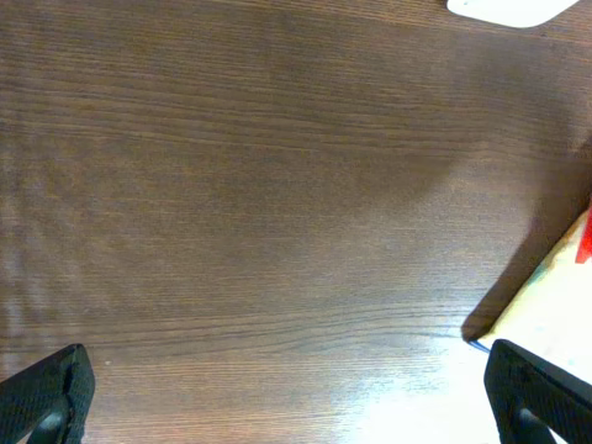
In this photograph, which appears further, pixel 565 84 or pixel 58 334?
pixel 565 84

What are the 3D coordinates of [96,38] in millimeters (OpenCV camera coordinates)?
(-143, -132, 285)

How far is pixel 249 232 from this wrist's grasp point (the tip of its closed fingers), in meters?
0.23

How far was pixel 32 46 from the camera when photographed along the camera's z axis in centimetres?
27.8

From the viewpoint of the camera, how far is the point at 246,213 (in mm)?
320

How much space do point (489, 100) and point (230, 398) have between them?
1.114ft

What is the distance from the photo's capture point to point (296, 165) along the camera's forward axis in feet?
1.06

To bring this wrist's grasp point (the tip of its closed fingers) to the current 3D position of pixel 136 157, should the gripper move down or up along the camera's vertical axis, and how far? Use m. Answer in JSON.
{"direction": "up", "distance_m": 0.083}

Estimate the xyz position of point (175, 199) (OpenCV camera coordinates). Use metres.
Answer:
(-0.093, -0.018, 0.309)

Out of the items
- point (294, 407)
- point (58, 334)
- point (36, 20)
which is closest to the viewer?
point (36, 20)

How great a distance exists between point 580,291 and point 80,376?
0.42m

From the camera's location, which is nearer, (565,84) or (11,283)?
(11,283)

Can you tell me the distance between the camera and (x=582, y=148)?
372mm

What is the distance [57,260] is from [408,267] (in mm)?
284

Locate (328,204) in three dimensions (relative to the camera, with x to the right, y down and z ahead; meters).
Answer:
(0.027, -0.015, 0.332)

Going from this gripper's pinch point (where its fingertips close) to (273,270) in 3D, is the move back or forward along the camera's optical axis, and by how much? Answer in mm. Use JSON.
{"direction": "forward", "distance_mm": 235}

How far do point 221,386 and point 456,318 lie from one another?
8.62 inches

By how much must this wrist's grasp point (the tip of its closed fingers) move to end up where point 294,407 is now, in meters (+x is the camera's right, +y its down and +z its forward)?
(0.000, 0.128, 0.253)

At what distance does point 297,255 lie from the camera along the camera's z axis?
33.2 centimetres

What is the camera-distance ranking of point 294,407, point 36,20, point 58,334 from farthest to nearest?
point 294,407 > point 58,334 > point 36,20

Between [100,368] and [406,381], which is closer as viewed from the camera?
[100,368]

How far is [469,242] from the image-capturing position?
361 mm

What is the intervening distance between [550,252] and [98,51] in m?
0.42

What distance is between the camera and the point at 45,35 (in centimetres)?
27.9

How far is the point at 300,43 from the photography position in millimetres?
313

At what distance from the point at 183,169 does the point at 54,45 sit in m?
0.12

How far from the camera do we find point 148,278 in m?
0.31
